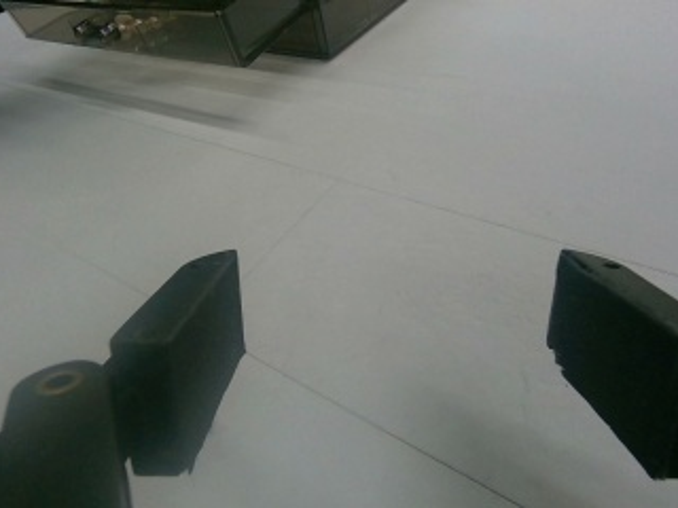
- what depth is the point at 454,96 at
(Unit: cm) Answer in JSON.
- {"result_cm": 25.3}
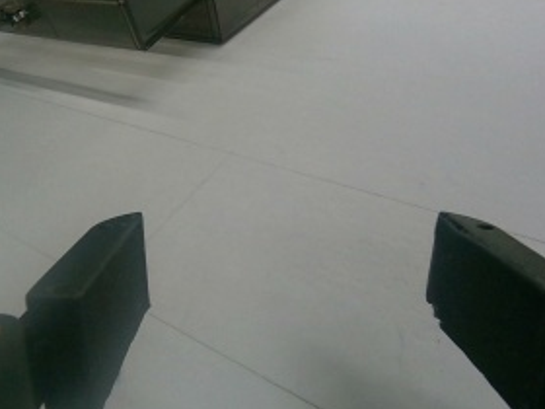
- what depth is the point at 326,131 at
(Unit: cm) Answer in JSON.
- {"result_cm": 22.4}
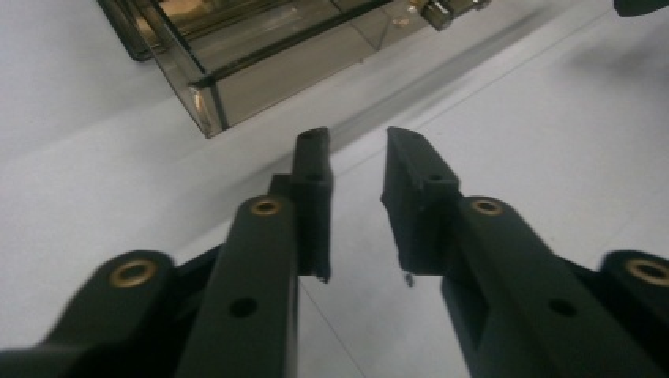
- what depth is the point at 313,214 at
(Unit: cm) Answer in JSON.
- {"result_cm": 8.2}
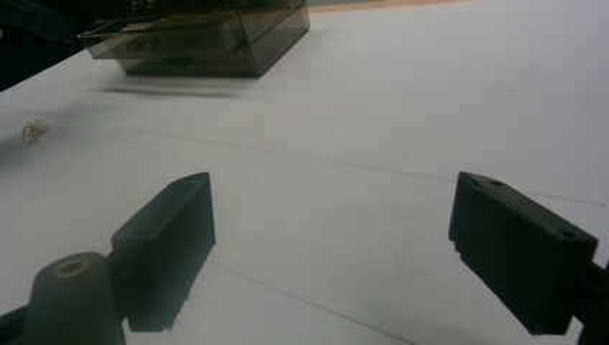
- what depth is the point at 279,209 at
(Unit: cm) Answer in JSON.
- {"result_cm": 19.1}
